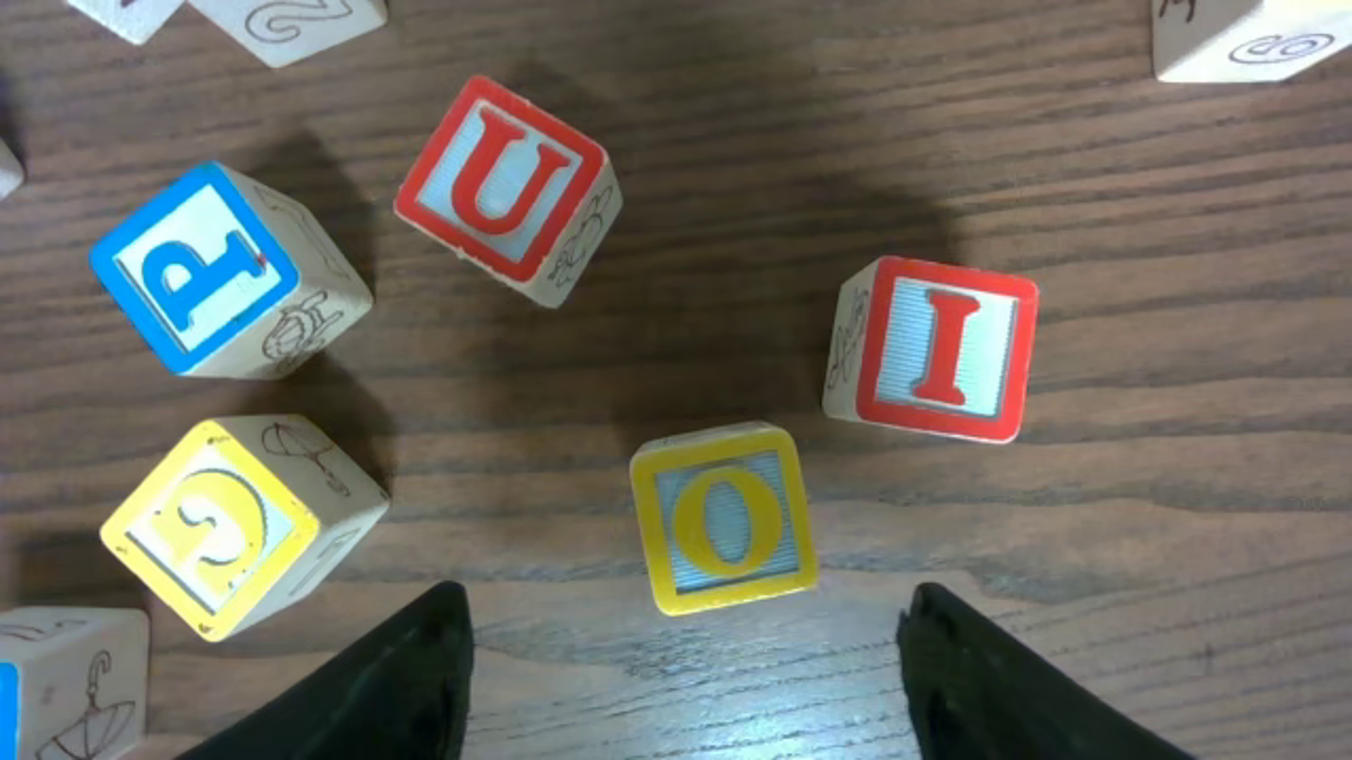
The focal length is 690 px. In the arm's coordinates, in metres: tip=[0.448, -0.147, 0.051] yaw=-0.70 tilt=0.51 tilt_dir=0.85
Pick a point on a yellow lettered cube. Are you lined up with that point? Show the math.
Yellow lettered cube: pixel (721, 495)
Spot straight below the gripper: (674, 579)
Error right in the image ≈ 0.008 m
Error up in the image ≈ 0.015 m
Image right, in the arm's axes = (cos(yaw), sin(yaw)) = (cos(-0.70), sin(-0.70)) = (0.765, -0.644)
Image up, in the arm's axes = (-sin(yaw), cos(yaw)) = (0.644, 0.765)
Move = error right * image right + error up * image up = 0.008 * (0.765, -0.644) + 0.015 * (0.644, 0.765) = (0.016, 0.006) m
Target = tip + move = (0.448, -0.147) + (0.016, 0.006) = (0.464, -0.141) m
Length of the move = sqrt(0.016^2 + 0.006^2) = 0.017 m
Lined up (within 0.02 m)? 0.017 < 0.02, so yes
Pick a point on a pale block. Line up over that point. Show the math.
Pale block: pixel (256, 505)
Spot straight below the gripper: (674, 579)
Error right in the image ≈ -0.076 m
Error up in the image ≈ 0.012 m
Image right, in the arm's axes = (cos(yaw), sin(yaw)) = (cos(-0.70), sin(-0.70)) = (0.765, -0.644)
Image up, in the arm's axes = (-sin(yaw), cos(yaw)) = (0.644, 0.765)
Move = error right * image right + error up * image up = -0.076 * (0.765, -0.644) + 0.012 * (0.644, 0.765) = (-0.050, 0.058) m
Target = tip + move = (0.448, -0.147) + (-0.050, 0.058) = (0.398, -0.089) m
Length of the move = sqrt((-0.050)^2 + 0.058^2) = 0.077 m
Already lined up (within 0.02 m)? 0.077 >= 0.02, so no
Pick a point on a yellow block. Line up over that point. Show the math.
Yellow block: pixel (208, 530)
Spot straight below the gripper: (674, 579)
Error right in the image ≈ -0.085 m
Error up in the image ≈ 0.007 m
Image right, in the arm's axes = (cos(yaw), sin(yaw)) = (cos(-0.70), sin(-0.70)) = (0.765, -0.644)
Image up, in the arm's axes = (-sin(yaw), cos(yaw)) = (0.644, 0.765)
Move = error right * image right + error up * image up = -0.085 * (0.765, -0.644) + 0.007 * (0.644, 0.765) = (-0.061, 0.060) m
Target = tip + move = (0.448, -0.147) + (-0.061, 0.060) = (0.387, -0.087) m
Length of the move = sqrt((-0.061)^2 + 0.060^2) = 0.086 m
Already lined up (within 0.02 m)? 0.086 >= 0.02, so no
